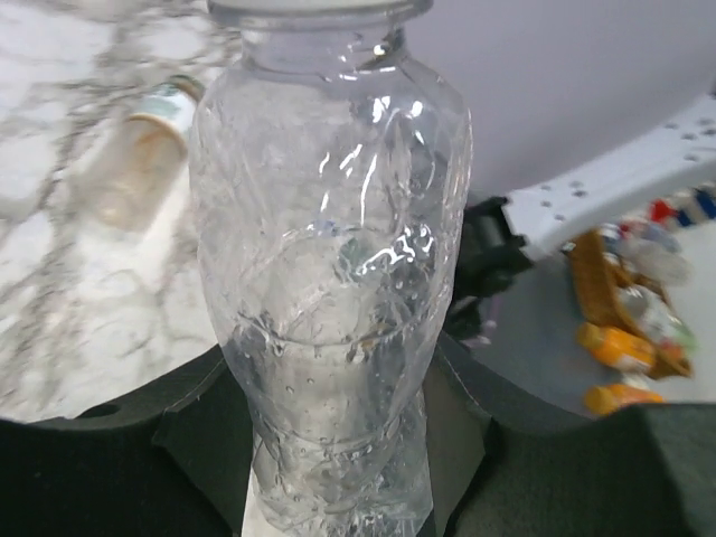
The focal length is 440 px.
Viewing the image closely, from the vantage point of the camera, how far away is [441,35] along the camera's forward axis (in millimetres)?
612

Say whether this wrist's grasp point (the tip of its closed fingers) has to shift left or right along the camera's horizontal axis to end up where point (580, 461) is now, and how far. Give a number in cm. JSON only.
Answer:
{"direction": "right", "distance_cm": 3.0}

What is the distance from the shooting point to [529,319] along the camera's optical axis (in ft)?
2.28

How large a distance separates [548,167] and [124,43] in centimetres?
63.0

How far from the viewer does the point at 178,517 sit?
75 mm

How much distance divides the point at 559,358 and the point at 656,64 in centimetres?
44.2

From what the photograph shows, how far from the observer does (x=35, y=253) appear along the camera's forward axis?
306mm

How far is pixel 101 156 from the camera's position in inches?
14.57

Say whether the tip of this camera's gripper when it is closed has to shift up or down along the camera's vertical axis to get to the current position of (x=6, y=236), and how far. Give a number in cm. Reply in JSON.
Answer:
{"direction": "up", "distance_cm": 4.5}

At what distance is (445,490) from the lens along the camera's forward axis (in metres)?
0.10

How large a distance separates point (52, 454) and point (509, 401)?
0.07 meters

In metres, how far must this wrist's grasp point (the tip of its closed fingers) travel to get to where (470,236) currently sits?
0.34

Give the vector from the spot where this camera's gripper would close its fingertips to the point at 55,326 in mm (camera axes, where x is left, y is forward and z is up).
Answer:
(201, 145, -17)

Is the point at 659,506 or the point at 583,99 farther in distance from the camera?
the point at 583,99

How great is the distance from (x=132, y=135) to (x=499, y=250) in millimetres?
343

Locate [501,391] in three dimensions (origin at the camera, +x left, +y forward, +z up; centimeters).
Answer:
(-2.8, 8.8, -2.4)

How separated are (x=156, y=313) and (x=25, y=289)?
8.5cm

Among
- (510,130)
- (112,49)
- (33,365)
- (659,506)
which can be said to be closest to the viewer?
(659,506)

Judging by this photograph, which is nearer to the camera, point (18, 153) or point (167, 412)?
point (167, 412)

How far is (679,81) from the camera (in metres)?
0.60

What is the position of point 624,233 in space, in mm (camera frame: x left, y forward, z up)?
(-512, 847, 79)

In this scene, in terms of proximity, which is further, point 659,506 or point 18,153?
point 18,153

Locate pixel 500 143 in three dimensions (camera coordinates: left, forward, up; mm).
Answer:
(-229, 719, 214)

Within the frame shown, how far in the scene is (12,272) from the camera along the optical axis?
0.29 metres

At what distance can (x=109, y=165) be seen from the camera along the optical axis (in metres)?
0.35

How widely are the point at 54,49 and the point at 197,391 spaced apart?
0.45 meters

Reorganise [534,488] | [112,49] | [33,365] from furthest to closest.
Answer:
[112,49] → [33,365] → [534,488]
